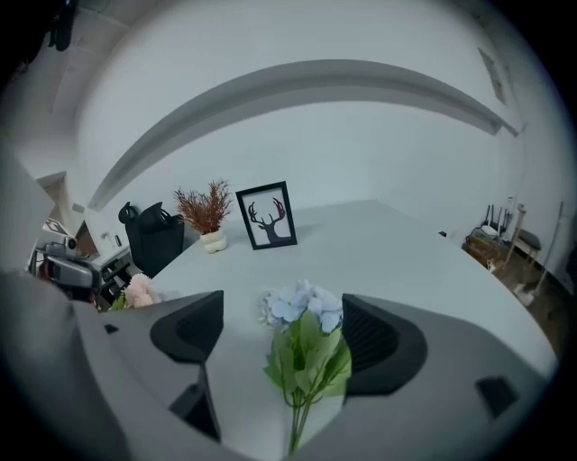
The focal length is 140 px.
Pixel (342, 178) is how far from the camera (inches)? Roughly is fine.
Around 27 in.
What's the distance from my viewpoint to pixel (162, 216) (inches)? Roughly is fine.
Around 25 in.
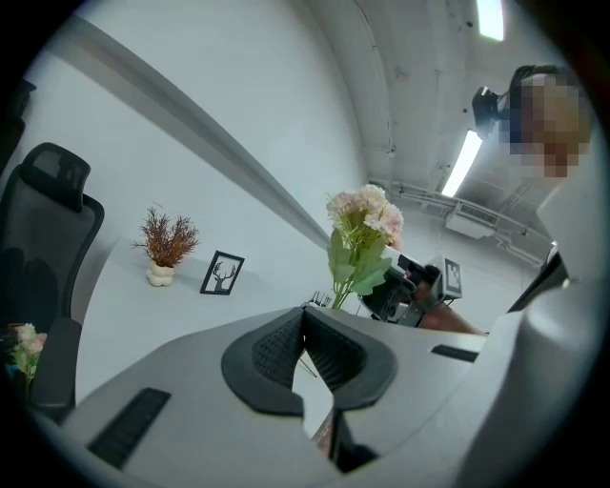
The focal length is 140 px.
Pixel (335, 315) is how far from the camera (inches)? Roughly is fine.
Around 4 in.
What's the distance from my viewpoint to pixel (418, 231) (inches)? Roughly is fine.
Around 104 in.
